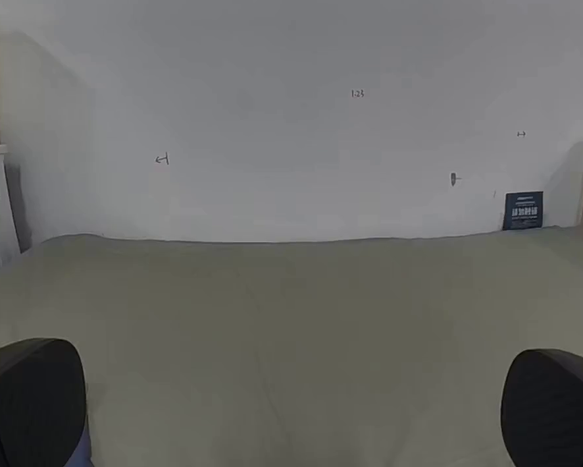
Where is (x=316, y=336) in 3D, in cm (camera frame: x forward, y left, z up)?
(70.5, -4.8, -19.8)

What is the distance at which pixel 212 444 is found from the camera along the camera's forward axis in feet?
1.507

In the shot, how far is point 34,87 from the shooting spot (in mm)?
1084

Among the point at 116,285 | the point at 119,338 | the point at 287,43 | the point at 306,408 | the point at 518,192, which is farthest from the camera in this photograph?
the point at 518,192

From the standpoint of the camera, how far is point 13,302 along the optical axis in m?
0.757

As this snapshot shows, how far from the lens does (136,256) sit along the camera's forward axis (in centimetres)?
107.4

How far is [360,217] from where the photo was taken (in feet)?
4.043

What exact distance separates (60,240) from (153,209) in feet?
1.221

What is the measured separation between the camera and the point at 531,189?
3.942 ft

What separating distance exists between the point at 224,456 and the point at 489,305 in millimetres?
625

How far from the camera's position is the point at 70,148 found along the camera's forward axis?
1162 millimetres

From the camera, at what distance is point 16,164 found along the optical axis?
1181mm

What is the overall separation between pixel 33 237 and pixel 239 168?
907mm

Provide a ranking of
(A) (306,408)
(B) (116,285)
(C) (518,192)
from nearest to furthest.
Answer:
1. (A) (306,408)
2. (B) (116,285)
3. (C) (518,192)

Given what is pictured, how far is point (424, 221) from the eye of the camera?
4.066 ft

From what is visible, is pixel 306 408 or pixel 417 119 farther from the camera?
pixel 417 119

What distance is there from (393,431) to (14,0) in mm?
1712

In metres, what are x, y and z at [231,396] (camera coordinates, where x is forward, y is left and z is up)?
(0.550, 0.092, -0.257)

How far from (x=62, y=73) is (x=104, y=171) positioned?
0.391 metres

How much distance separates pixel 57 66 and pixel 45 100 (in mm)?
134

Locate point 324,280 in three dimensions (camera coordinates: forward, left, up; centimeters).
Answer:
(93.4, -8.1, -11.8)

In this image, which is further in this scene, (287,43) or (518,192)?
(518,192)

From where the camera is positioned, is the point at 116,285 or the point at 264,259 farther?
the point at 264,259
